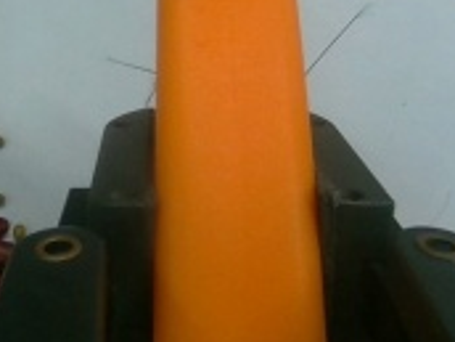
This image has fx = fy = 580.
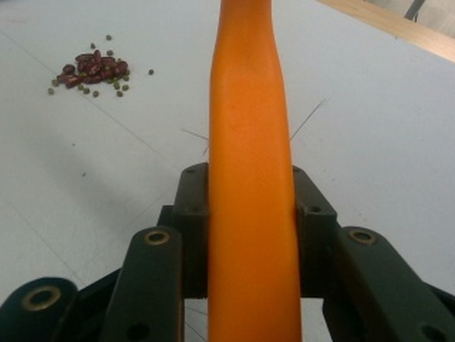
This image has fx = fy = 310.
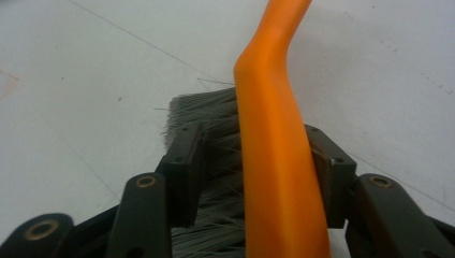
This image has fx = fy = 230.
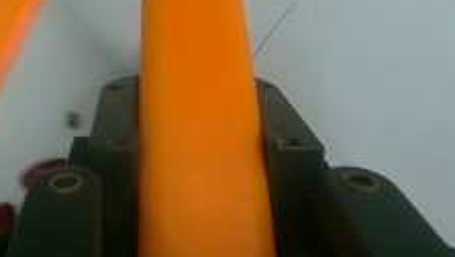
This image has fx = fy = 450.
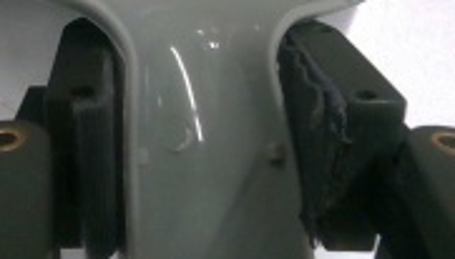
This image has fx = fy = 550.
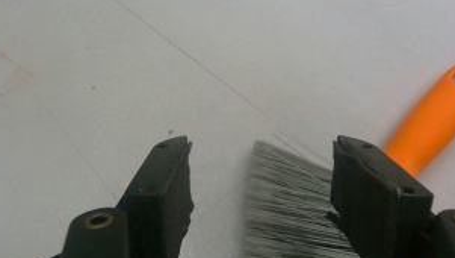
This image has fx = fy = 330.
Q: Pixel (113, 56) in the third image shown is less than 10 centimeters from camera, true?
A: no
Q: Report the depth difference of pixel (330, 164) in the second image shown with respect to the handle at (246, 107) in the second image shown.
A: ~14.8 centimeters
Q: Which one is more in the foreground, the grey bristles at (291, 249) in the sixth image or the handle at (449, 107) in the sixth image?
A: the grey bristles
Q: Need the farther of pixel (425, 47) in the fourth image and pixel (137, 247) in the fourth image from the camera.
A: pixel (425, 47) in the fourth image
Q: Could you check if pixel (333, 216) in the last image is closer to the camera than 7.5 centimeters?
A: no
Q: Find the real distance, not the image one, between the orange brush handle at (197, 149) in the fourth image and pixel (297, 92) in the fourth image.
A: ~9.4 centimeters
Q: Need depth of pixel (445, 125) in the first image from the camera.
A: ~24.7 centimeters
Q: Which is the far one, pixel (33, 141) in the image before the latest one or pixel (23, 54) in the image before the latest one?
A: pixel (23, 54) in the image before the latest one
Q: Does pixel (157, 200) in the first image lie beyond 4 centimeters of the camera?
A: yes
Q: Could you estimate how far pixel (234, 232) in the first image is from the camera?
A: ~8.0 centimeters
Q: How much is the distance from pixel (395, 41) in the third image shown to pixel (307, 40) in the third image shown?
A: ~5.1 centimeters
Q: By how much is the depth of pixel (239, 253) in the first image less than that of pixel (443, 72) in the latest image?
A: 13.0 centimeters
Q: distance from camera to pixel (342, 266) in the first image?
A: ~8.1 centimeters
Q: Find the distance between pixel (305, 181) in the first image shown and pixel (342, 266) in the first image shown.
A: ~1.3 centimeters
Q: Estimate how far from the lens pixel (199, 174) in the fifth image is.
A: ~9.1 centimeters
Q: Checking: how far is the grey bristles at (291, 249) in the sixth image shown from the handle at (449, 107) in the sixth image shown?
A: ~11.8 centimeters
